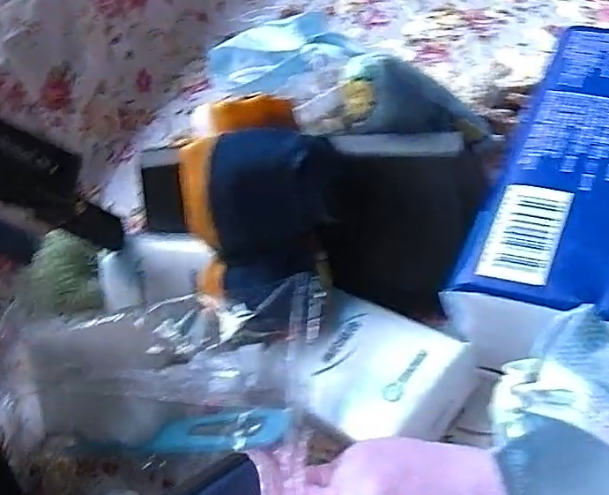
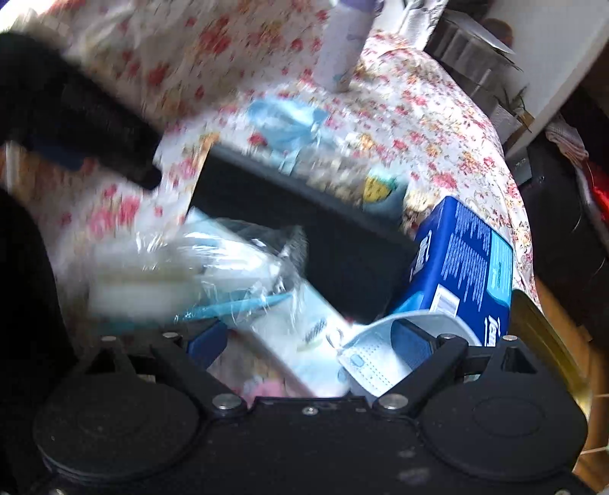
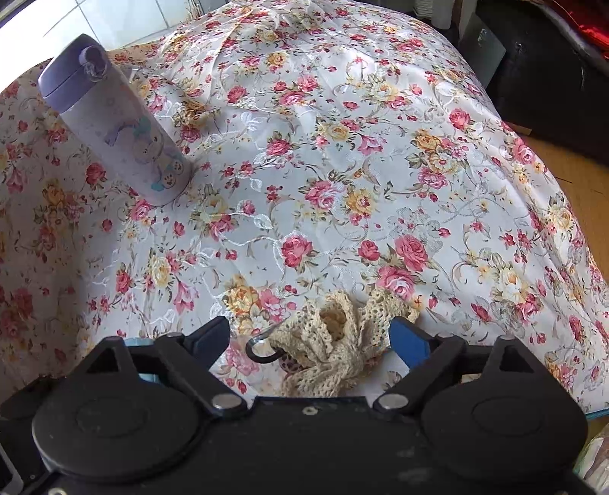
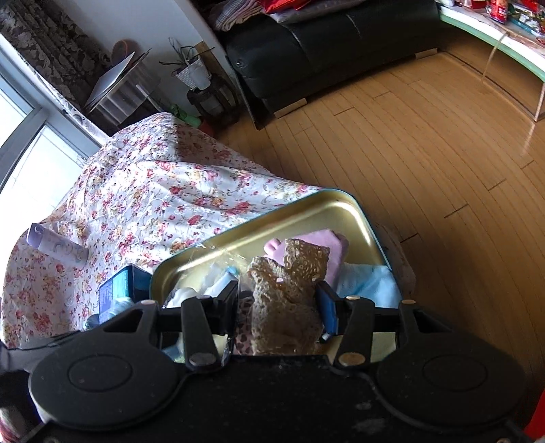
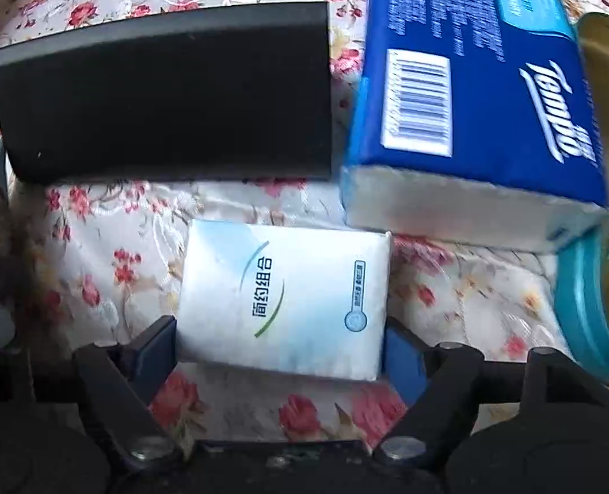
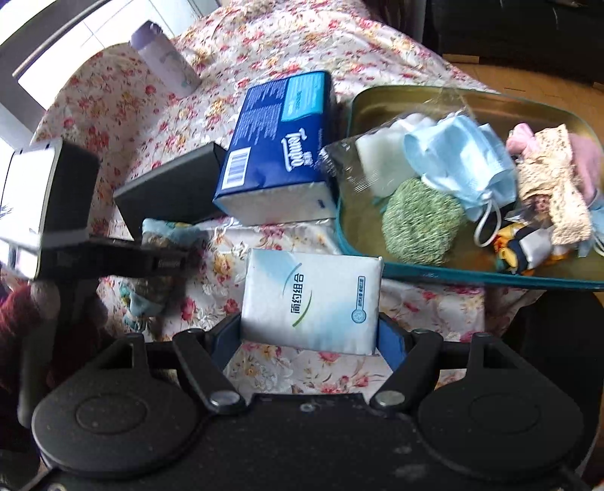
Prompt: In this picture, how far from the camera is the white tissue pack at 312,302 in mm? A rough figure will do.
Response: About 125 millimeters.

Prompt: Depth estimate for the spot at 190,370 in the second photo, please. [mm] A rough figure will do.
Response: About 66 millimeters.

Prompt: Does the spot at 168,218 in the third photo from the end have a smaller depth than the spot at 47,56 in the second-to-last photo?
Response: No.

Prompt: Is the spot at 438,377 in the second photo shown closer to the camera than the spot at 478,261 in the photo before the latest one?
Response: Yes.

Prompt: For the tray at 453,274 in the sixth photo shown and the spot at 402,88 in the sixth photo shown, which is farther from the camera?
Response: The spot at 402,88 in the sixth photo shown.

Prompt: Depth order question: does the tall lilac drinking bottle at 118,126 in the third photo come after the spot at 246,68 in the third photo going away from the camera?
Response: No.

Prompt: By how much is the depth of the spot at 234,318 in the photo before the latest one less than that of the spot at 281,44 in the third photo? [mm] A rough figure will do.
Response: 191 millimeters.

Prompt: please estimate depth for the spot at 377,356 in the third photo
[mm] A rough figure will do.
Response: About 161 millimeters.

